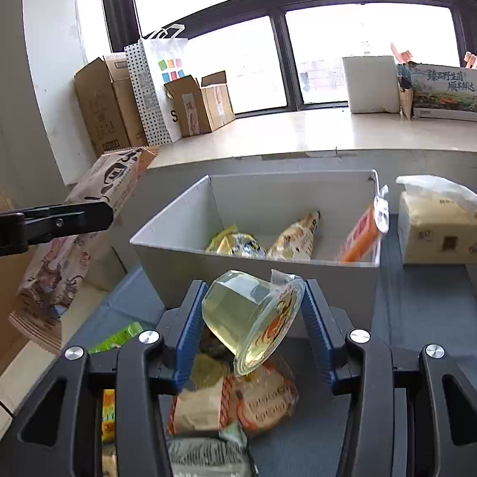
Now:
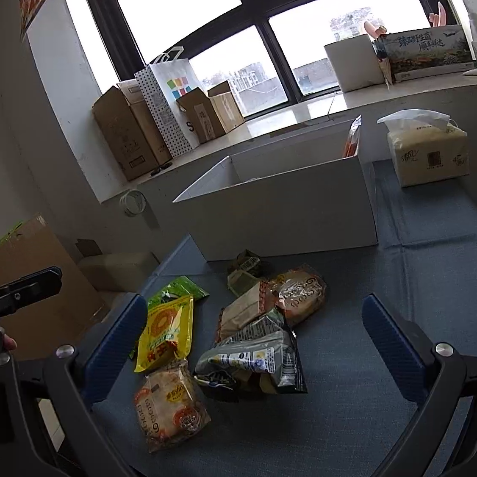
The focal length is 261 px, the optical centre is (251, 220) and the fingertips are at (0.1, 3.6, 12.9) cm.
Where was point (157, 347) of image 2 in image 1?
[109, 422]
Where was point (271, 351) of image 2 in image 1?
out of view
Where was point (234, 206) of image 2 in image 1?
[202, 269]
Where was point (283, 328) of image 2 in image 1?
[244, 456]
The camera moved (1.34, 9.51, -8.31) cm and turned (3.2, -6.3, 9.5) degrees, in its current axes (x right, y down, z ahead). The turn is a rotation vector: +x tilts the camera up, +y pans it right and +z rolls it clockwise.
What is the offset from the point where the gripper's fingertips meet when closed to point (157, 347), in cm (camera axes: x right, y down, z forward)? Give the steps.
In image 1: (109, 422)
Lens distortion: too large to triangulate
Depth by eye ≈ 25.8 cm
Right of the camera ≈ -10.7 cm
Down from the camera ≈ 14.4 cm
Offset = (right, down, depth) - fingertips = (-10.7, 14.4, 25.8) - (0.1, 3.6, 12.9) = (-10.8, 10.8, 12.9) cm
Would the fingertips close on that exact spot? no
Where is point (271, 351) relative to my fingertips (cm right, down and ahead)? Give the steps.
In image 1: out of view, so can't triangulate
Depth by eye ≈ 18.3 cm
Right of the camera ≈ 1.5 cm
Down from the camera ≈ 10.1 cm
Offset = (right, down, depth) - fingertips = (1.5, 10.1, 18.3) - (0.1, 3.6, 12.9) = (1.4, 6.5, 5.4) cm
Would the fingertips close on that exact spot? no
